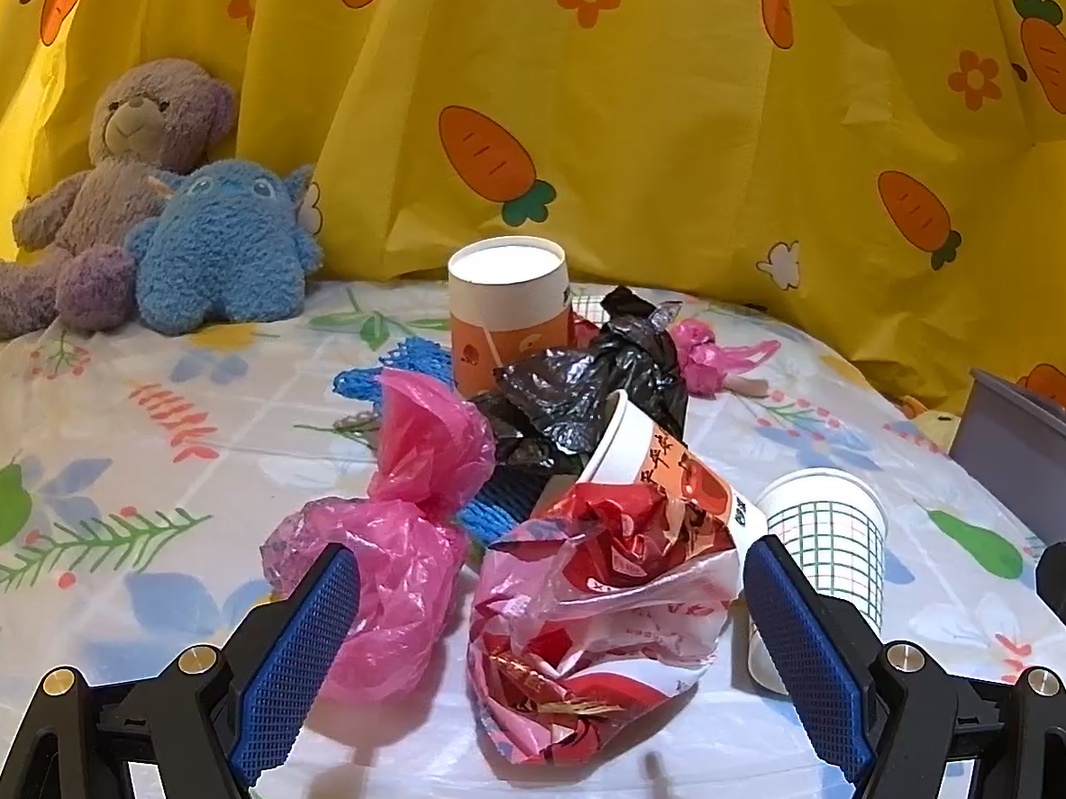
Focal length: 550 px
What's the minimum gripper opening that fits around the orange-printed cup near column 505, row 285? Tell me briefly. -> About 5.3 cm.
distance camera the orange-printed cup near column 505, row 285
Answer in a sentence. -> I'd say 22.4 cm.
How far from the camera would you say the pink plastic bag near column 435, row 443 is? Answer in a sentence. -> It's about 17.2 cm away.
